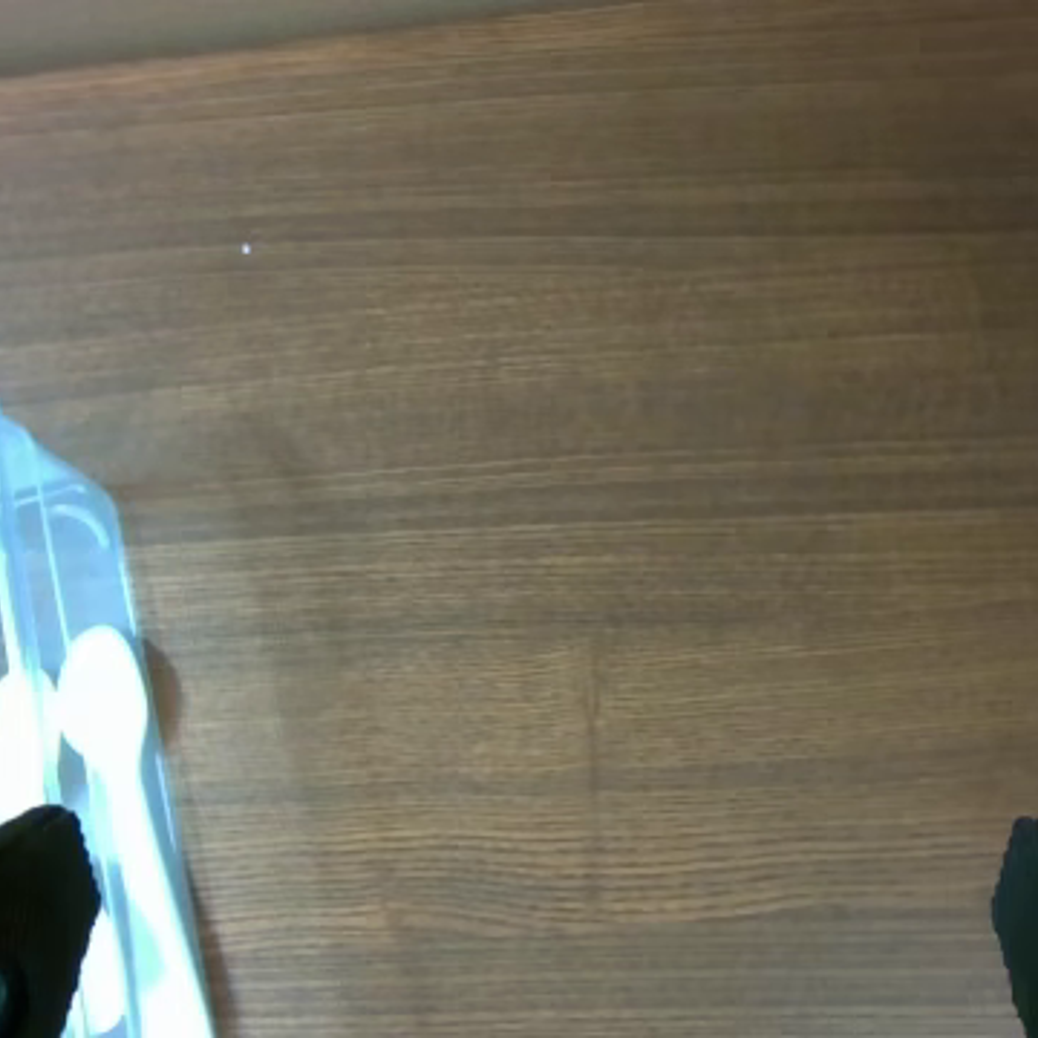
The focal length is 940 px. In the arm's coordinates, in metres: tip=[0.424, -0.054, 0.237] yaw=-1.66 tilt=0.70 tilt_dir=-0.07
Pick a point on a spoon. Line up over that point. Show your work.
Spoon: pixel (99, 681)
Going straight down, the gripper lands at: (558, 801)
Error right in the image ≈ -0.168 m
Error up in the image ≈ 0.041 m
Image right, in the arm's axes = (cos(yaw), sin(yaw)) = (cos(-1.66), sin(-1.66)) = (-0.089, -0.996)
Image up, in the arm's axes = (-sin(yaw), cos(yaw)) = (0.996, -0.089)
Move = error right × image right + error up × image up = -0.168 × (-0.089, -0.996) + 0.041 × (0.996, -0.089) = (0.056, 0.164) m
New position = tip + move = (0.424, -0.054) + (0.056, 0.164) = (0.480, 0.110) m
Length of the move = √(0.056² + 0.164²) = 0.173 m
Lined up to begin with (within 0.02 m)? 0.173 ≥ 0.02, so no
